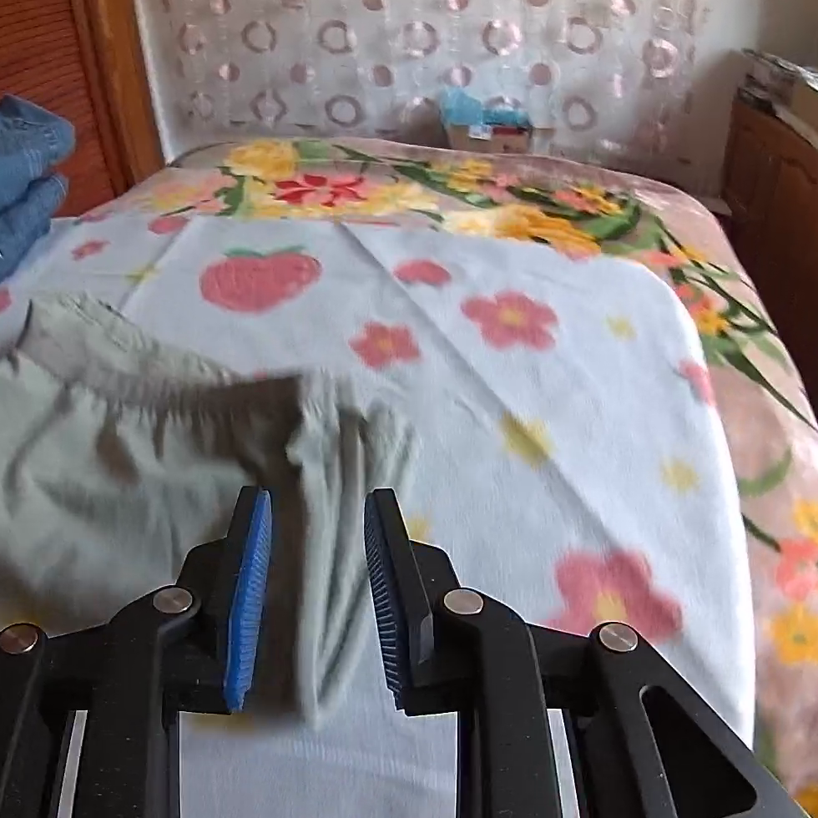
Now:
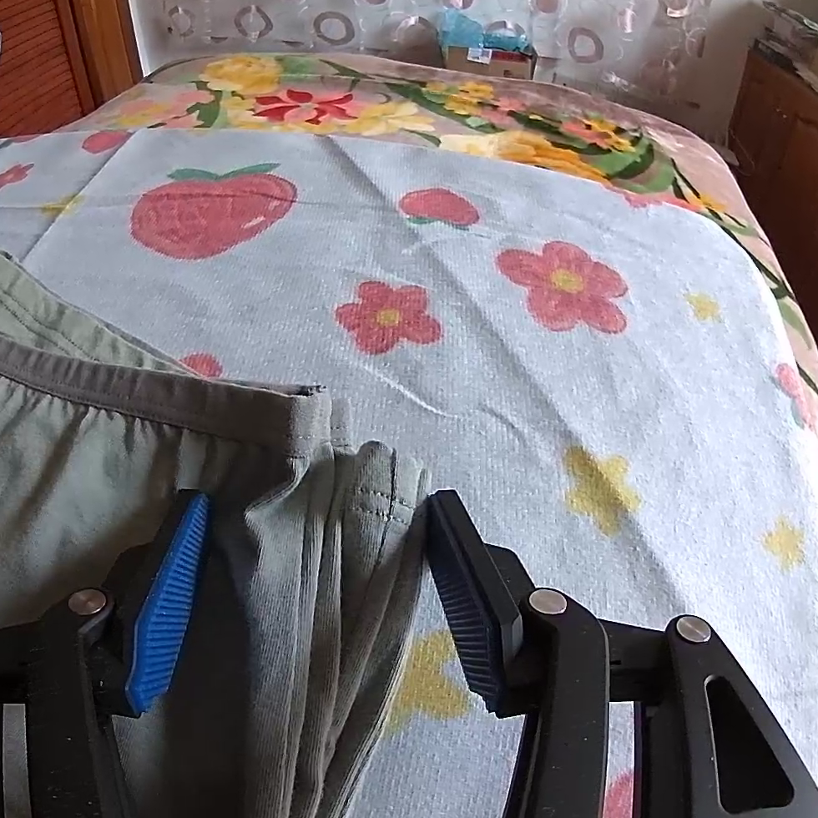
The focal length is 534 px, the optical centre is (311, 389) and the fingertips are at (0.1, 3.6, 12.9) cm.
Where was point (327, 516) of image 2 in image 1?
[356, 473]
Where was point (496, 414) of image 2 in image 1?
[456, 400]
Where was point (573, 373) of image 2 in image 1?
[510, 375]
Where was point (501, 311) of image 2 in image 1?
[461, 338]
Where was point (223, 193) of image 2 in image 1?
[266, 266]
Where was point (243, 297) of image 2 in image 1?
[288, 336]
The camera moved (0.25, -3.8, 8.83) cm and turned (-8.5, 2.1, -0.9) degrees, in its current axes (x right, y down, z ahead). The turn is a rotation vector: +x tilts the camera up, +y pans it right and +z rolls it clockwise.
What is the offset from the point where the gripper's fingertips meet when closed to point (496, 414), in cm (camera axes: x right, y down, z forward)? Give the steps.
Same point in image 1: (456, 400)
Lens distortion: small
With the camera's turn undone = (456, 400) rotated by (8.5, -2.1, 0.9) degrees = (437, 323)
Shift in y = 323 - 414 = -91 px
Pixels from centre = 323 - 389 = -66 px
Depth = (focal length * move down - pixels from centre * move ahead) / shift = (534 * (-3.8) - (-66) * 8.83) / (-91) = (-2029.2 - (-582.78)) / (-91) = -1446.42 / (-91) = 15.9 cm
Right of the camera ~ 5.7 cm
Down from the camera ~ 0.8 cm
From the fingertips = (right, down, depth) - fingertips = (5.7, 0.8, 15.9) - (0.1, 3.6, 12.9) = (5.6, -2.8, 3.0) cm
Would closing now pinch that exact spot? no
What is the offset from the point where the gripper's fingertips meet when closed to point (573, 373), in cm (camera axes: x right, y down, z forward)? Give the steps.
Same point in image 1: (510, 375)
Lens distortion: too large to triangulate
Depth by eye ~ 16.4 cm
Right of the camera ~ 8.8 cm
Down from the camera ~ -0.5 cm
From the fingertips = (right, down, depth) - fingertips = (8.8, -0.5, 16.4) - (0.1, 3.6, 12.9) = (8.7, -4.1, 3.5) cm
Would closing now pinch that exact spot? no
